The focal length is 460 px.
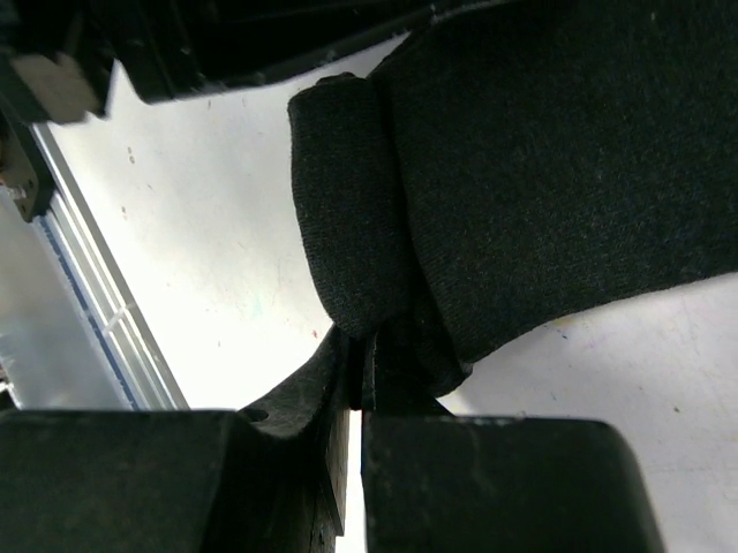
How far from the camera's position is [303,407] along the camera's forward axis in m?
0.078

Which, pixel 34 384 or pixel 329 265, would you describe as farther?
pixel 34 384

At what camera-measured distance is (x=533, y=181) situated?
0.107 meters

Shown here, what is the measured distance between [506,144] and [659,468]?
0.097 metres

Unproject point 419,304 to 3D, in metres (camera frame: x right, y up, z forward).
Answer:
(0.012, -0.009, 0.130)

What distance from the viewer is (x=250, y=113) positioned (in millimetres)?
178

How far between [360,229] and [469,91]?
0.149 feet

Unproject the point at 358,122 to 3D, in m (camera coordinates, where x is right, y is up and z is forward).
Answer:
(-0.006, 0.042, 0.125)

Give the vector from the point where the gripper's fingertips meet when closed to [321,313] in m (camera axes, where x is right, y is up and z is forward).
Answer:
(-0.019, 0.002, 0.040)

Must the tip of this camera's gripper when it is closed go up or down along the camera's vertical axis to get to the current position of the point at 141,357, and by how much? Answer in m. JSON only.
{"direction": "down", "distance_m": 0.042}

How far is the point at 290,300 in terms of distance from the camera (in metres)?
0.200

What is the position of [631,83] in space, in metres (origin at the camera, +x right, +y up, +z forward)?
(0.052, 0.039, 0.091)

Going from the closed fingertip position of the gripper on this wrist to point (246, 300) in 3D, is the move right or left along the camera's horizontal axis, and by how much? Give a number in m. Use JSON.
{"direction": "left", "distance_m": 0.059}

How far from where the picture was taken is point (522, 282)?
11.3cm

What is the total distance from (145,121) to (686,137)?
9.16 inches

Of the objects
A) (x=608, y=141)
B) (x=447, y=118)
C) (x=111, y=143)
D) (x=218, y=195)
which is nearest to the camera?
(x=608, y=141)

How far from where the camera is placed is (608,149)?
0.096m

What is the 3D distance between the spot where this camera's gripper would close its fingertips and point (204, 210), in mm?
117

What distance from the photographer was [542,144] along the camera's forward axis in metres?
0.104

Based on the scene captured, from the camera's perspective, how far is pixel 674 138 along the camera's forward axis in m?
0.089

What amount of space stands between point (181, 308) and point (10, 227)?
0.295m

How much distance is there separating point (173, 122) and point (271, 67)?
171 millimetres

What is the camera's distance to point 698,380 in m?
0.110

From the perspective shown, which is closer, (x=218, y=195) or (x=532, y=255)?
(x=532, y=255)

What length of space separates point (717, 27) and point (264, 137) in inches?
5.64

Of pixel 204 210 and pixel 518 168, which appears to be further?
pixel 204 210

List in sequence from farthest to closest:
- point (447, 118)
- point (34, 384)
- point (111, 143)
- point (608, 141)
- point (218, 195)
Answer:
point (34, 384) → point (111, 143) → point (218, 195) → point (447, 118) → point (608, 141)
